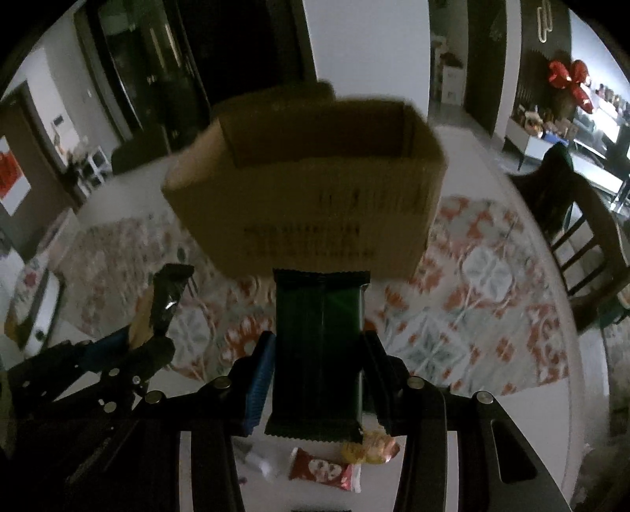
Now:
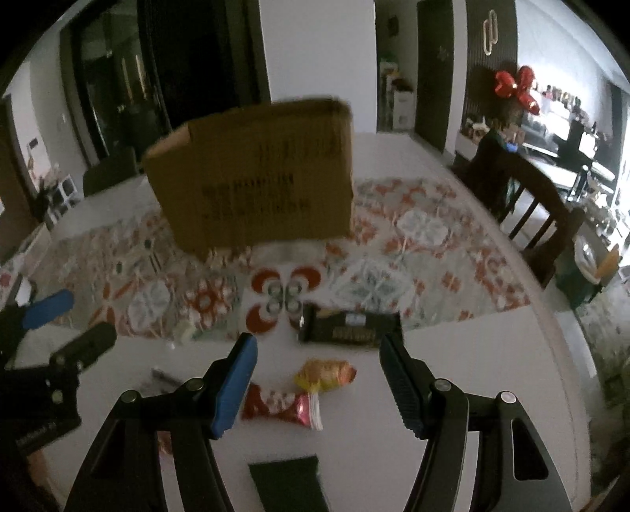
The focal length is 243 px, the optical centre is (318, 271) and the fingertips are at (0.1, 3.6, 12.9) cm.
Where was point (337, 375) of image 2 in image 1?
[382, 451]
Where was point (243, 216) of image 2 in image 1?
[293, 256]
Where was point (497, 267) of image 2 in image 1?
[550, 331]
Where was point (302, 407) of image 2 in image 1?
[346, 478]
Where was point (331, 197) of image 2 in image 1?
[402, 250]
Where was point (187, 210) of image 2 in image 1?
[224, 243]
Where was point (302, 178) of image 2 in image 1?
[371, 230]
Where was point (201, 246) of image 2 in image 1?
[243, 274]
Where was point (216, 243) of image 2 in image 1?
[260, 273]
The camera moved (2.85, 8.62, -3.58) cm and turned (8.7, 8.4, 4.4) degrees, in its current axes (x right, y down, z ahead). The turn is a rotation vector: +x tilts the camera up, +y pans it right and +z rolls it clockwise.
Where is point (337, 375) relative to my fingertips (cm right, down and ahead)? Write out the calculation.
Same point in image 1: (382, 451)
Lens distortion: too large to triangulate
Depth ~ 16.9 cm
Right of the camera ~ 1.4 cm
Down from the camera ~ 7.7 cm
From the fingertips = (right, down, depth) - fingertips = (1.4, 7.7, 16.9) - (0.1, 3.6, 12.9) = (1.3, 4.1, 4.0) cm
Would the fingertips close on that exact spot? no
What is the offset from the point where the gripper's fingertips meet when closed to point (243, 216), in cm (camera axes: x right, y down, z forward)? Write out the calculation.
Same point in image 1: (293, 256)
Lens distortion: small
With the camera's turn undone = (293, 256) rotated by (-8.7, -8.4, -4.4) degrees = (256, 297)
Shift in y = 297 - 216 = 81 px
Pixels from centre = 297 - 271 = 26 px
Depth = (focal length * move down - pixels from centre * move ahead) / shift = (243 * 8.62 - 26 * (-3.58)) / 81 = (2094.66 - (-93.08)) / 81 = 2187.74 / 81 = 27.0 cm
Right of the camera ~ -8.8 cm
Down from the camera ~ -6.4 cm
From the fingertips = (right, down, depth) - fingertips = (-8.8, -6.4, 27.0) - (0.1, 3.6, 12.9) = (-8.9, -10.0, 14.1) cm
Would the fingertips close on that exact spot? no
